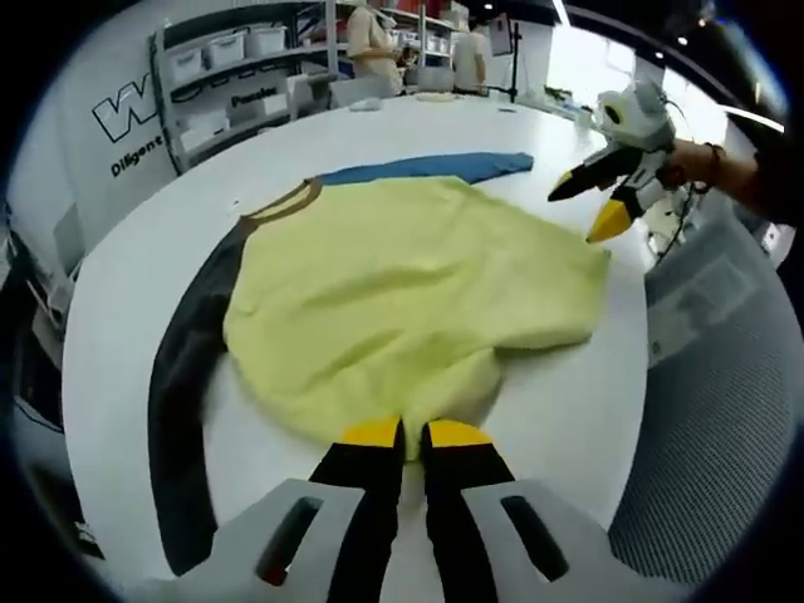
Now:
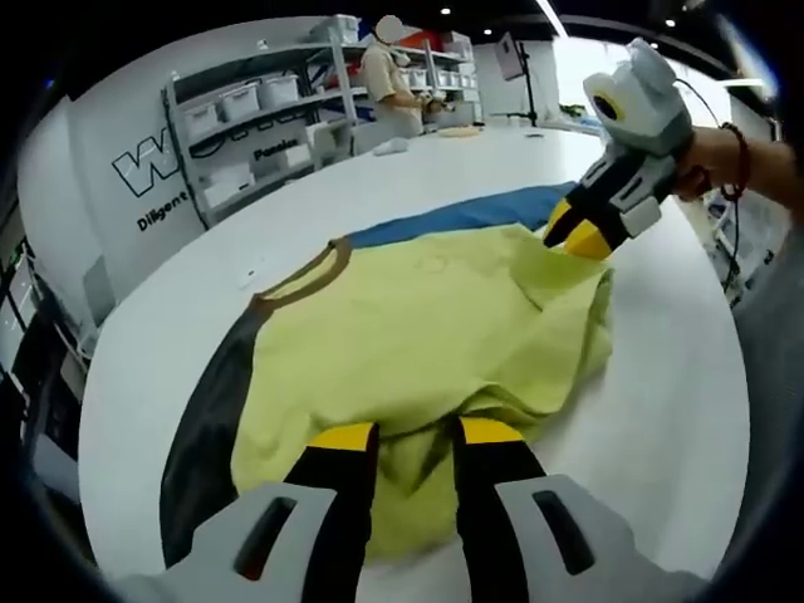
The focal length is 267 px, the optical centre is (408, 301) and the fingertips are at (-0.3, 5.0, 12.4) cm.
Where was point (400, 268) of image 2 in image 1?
[359, 200]
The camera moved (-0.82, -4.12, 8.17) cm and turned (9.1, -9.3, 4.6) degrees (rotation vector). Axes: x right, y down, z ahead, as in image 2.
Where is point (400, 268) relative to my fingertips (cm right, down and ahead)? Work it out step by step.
Same point in image 1: (359, 200)
Lens distortion: too large to triangulate
Depth by eye ≈ 26.8 cm
Right of the camera = (x − centre x) × depth ÷ focal length = (400 − 408) × 26.8 ÷ 267 = -0.8 cm
Down from the camera = (y − centre y) × depth ÷ focal length = (268 − 301) × 26.8 ÷ 267 = -3.3 cm
From the fingertips = (right, down, depth) − fingertips = (-0.8, -3.3, 26.8) − (-0.3, 5.0, 12.4) = (-0.5, -8.3, 14.4) cm
Between the fingers? no
